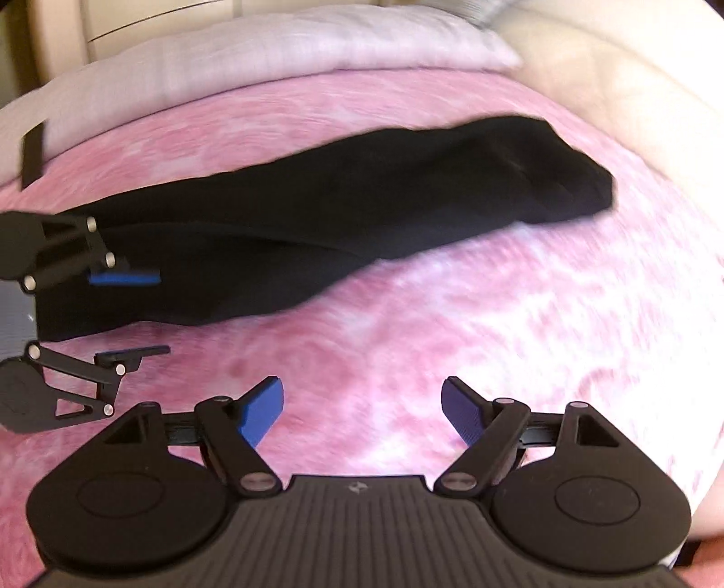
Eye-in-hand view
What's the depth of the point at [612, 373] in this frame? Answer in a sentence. The point at [612, 373] sits about 8.6 inches away.
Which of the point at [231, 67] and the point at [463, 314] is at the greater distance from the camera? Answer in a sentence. I'd go with the point at [231, 67].
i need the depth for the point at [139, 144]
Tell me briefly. 17.7 inches from the camera.
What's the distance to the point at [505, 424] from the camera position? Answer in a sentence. I'd say 3.1 inches.
